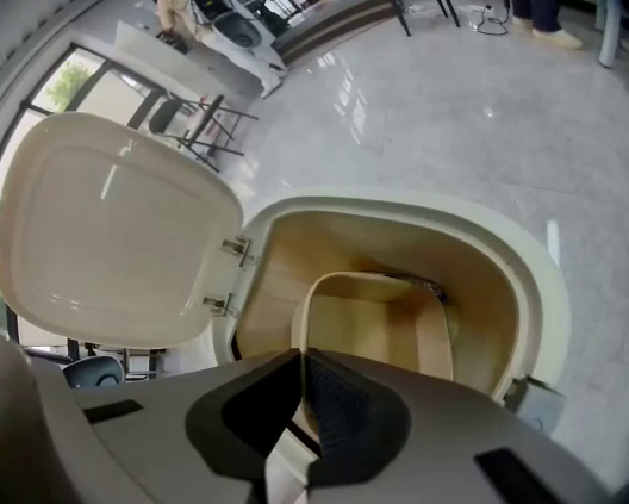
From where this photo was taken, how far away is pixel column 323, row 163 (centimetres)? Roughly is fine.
69 centimetres, roughly.
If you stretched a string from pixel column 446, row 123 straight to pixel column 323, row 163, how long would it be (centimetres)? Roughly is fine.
Best guess: 46 centimetres.
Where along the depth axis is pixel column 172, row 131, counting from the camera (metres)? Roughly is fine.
Roughly 1.56 metres.
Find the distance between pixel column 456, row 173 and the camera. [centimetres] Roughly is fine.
I'd say 40 centimetres.
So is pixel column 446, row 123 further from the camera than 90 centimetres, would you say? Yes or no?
no
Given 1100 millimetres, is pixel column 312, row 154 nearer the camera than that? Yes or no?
yes
